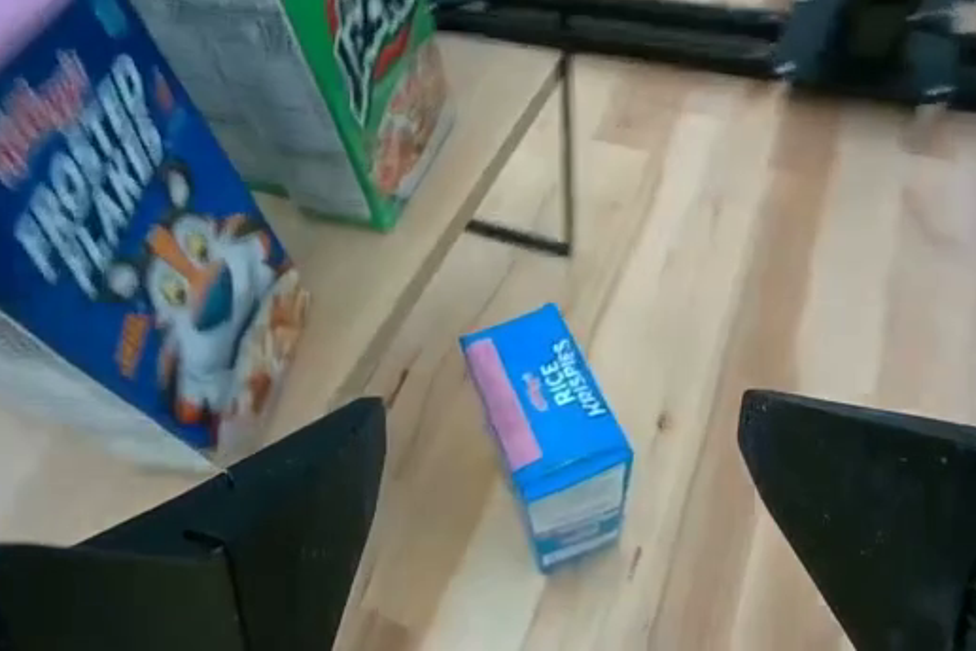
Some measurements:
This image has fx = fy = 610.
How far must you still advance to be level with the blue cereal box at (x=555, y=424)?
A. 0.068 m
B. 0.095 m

B

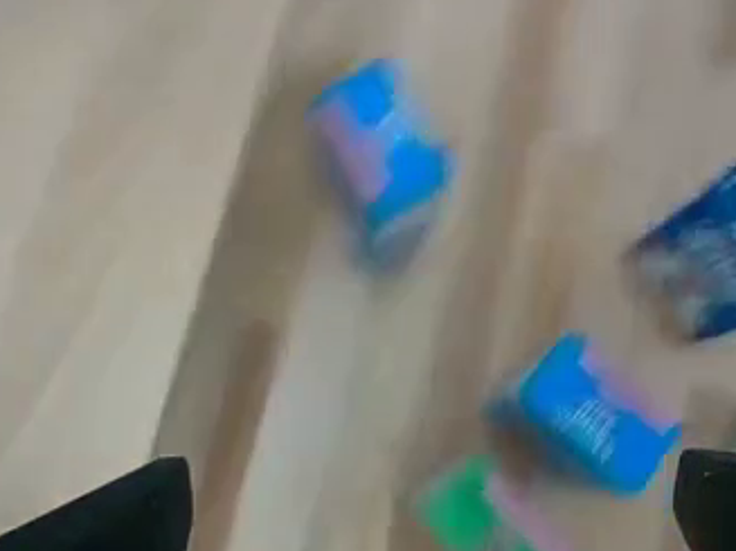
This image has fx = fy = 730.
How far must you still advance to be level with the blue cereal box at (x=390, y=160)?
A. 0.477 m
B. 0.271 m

B

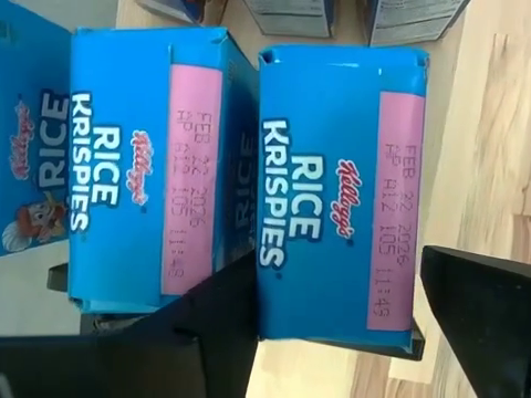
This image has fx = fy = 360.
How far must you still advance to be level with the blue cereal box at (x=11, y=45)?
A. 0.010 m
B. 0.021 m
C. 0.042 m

B

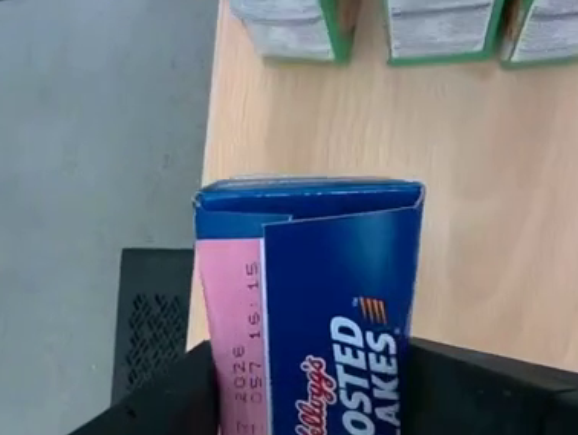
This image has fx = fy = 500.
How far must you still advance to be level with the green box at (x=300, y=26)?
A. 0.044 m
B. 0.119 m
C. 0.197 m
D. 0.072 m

B

